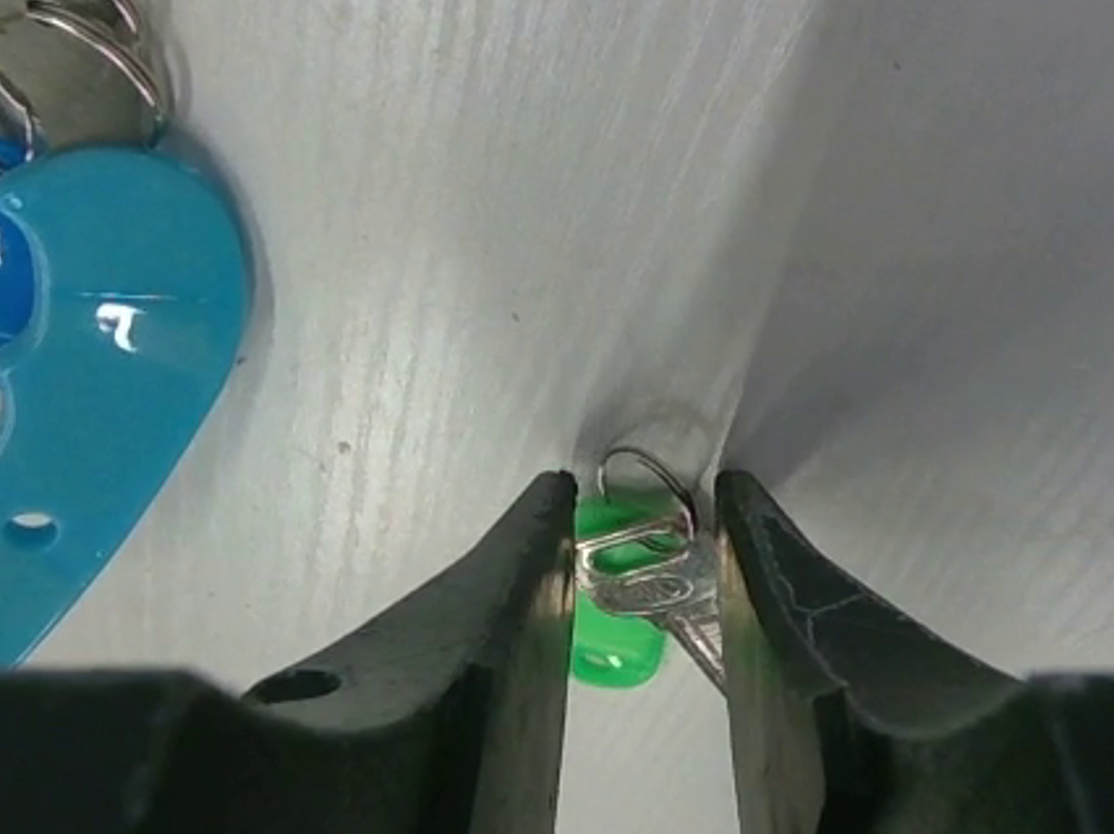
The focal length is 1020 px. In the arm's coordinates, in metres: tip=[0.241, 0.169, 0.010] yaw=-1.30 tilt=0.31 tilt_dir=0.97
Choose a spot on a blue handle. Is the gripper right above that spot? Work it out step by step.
Blue handle: pixel (116, 372)
Where the gripper would land: (652, 471)
Offset right in the picture ≈ -0.068 m
Offset up in the picture ≈ 0.023 m
Picture right, in the arm's axes = (cos(yaw), sin(yaw)) = (cos(-1.30), sin(-1.30)) = (0.267, -0.964)
Picture up, in the arm's axes = (-sin(yaw), cos(yaw)) = (0.964, 0.267)
Move = offset right * picture right + offset up * picture up = -0.068 * (0.267, -0.964) + 0.023 * (0.964, 0.267) = (0.004, 0.072) m
Target = tip + move = (0.241, 0.169) + (0.004, 0.072) = (0.245, 0.241) m
Distance to move = sqrt(0.004^2 + 0.072^2) = 0.072 m
Lined up (within 0.02 m)? 0.072 >= 0.02, so no
